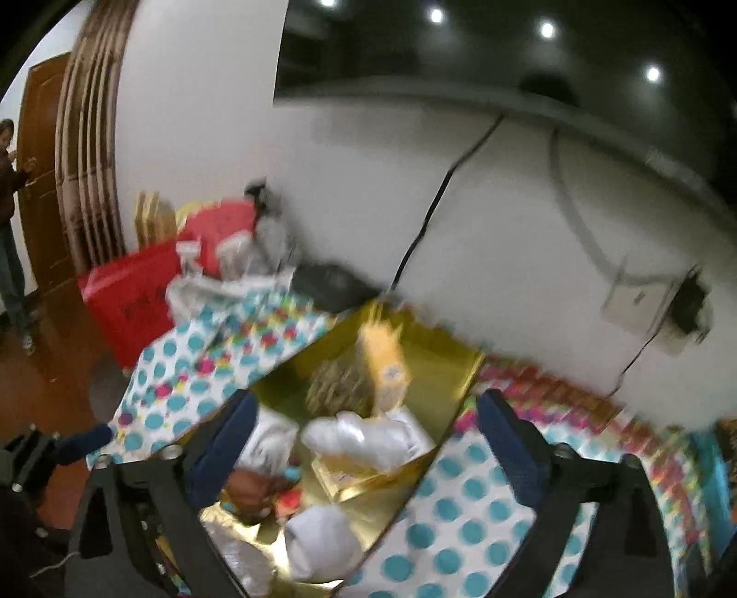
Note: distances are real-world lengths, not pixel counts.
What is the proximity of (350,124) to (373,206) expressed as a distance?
0.462 feet

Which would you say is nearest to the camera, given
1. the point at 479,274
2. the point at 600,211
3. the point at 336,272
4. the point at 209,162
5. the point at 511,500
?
the point at 511,500

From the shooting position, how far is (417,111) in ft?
1.02

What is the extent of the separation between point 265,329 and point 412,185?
0.927ft

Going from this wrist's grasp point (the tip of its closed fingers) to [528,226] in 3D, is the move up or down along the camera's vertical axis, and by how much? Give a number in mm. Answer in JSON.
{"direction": "up", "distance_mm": 144}

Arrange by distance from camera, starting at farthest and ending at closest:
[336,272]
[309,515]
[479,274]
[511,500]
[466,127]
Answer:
[336,272] > [479,274] > [466,127] > [511,500] > [309,515]

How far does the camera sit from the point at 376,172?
1.275 ft

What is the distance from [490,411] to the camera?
97mm

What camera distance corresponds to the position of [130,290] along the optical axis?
0.30 metres

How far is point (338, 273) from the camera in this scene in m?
0.46

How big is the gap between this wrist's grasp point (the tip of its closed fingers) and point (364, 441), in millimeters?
53

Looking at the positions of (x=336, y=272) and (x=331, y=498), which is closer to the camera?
(x=331, y=498)

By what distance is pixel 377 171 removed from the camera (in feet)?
1.27

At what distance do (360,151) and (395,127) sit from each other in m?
0.07

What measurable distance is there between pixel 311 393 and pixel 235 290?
240 mm

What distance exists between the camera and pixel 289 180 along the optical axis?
0.48 metres

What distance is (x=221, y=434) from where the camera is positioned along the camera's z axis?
0.251 feet

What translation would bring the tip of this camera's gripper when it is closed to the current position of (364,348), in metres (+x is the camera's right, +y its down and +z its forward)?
(-0.004, -0.001, 0.149)

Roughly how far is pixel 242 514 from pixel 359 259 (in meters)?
0.41

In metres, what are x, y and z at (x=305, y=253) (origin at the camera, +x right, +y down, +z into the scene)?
(-0.122, -0.114, 0.539)

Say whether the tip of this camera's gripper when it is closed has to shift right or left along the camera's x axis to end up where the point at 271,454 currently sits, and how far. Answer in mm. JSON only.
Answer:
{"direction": "left", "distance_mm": 68}

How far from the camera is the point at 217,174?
596 millimetres

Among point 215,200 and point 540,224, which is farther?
point 215,200

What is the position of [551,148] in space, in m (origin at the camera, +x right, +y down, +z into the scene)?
(0.220, -0.195, 0.243)

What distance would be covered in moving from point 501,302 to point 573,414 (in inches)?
7.46

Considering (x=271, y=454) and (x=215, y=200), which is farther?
(x=215, y=200)

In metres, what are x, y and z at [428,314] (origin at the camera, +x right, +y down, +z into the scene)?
(0.097, 0.004, 0.443)
